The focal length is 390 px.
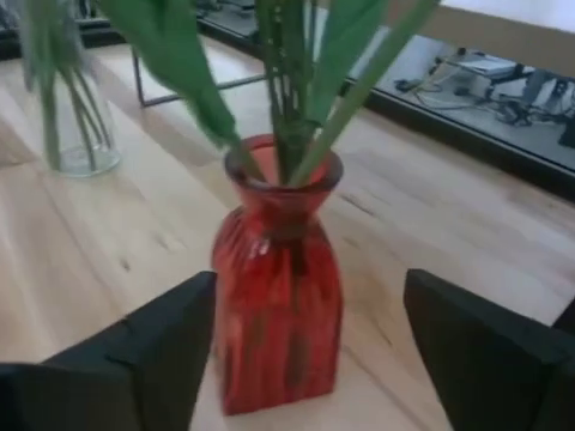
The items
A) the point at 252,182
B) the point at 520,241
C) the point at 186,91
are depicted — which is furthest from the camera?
the point at 520,241

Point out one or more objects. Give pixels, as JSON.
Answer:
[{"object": "ribbed red glass vase", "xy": [276, 278]}]

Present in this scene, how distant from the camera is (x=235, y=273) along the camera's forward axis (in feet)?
0.459

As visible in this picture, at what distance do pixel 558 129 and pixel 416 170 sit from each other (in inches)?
104.14

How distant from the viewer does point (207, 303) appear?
0.094 metres

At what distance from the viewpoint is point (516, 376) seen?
0.215 feet

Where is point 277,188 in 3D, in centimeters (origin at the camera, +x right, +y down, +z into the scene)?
(-0.3, -0.8, 11.5)

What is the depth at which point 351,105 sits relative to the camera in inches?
3.63

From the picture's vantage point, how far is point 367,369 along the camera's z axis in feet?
0.618

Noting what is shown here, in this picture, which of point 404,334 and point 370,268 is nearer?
point 404,334

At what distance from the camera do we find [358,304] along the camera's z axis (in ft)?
0.719

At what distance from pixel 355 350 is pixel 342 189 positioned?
0.144 meters

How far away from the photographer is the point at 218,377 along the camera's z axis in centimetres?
17.3

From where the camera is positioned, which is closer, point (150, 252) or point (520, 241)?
point (150, 252)

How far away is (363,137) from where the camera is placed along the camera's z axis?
38.4 centimetres

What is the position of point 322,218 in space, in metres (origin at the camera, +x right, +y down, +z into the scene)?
(0.025, 0.002, 0.278)

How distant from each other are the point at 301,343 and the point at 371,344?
0.064 m

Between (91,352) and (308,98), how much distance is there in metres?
0.084
